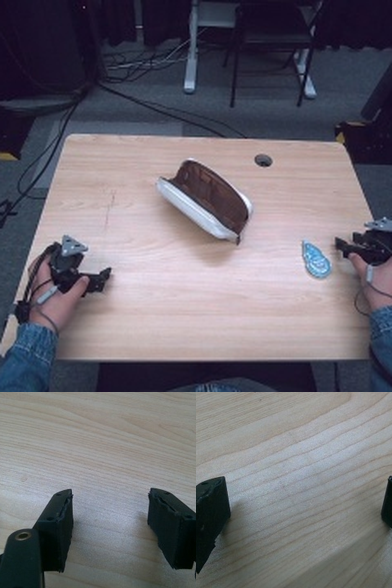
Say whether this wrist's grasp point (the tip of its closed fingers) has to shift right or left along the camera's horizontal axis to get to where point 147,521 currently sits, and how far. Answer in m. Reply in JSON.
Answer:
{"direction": "right", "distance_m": 0.023}

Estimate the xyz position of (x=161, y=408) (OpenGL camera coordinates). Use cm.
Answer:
(6.2, 7.9, -17.3)

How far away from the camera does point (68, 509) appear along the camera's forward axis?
80 millimetres

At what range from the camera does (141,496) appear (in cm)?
12.2

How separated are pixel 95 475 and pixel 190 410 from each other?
4.78 inches

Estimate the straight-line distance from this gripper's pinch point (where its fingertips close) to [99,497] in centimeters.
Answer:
1.1

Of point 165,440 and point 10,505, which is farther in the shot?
point 165,440

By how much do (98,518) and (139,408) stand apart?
0.120 m

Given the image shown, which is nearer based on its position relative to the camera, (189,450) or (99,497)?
(99,497)

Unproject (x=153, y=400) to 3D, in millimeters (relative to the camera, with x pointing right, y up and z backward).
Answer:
(56, 91, -179)

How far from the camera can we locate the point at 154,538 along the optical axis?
4.23 inches

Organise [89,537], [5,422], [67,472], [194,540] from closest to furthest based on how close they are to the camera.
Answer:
[194,540], [89,537], [67,472], [5,422]

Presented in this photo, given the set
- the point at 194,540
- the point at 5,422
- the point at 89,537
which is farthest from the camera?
the point at 5,422

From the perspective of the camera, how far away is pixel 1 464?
0.135 meters

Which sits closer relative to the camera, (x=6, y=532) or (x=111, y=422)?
(x=6, y=532)

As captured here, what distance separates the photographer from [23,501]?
0.118 meters

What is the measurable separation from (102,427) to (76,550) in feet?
0.350

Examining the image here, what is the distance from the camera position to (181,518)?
0.065 m

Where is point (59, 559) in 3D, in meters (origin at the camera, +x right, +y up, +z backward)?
(-0.015, -0.027, -0.068)

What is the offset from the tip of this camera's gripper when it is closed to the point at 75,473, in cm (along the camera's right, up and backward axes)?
(-2.4, 1.9, -1.9)

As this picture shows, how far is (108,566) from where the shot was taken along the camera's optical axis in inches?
3.88

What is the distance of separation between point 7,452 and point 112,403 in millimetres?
109

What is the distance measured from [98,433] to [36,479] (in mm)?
66

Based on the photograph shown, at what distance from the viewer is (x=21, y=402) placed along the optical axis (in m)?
0.175

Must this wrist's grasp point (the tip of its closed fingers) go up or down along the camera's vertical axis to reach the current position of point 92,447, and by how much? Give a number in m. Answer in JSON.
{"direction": "up", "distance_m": 0.041}

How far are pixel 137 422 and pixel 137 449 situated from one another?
3.3cm

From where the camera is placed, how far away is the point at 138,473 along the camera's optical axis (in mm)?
132
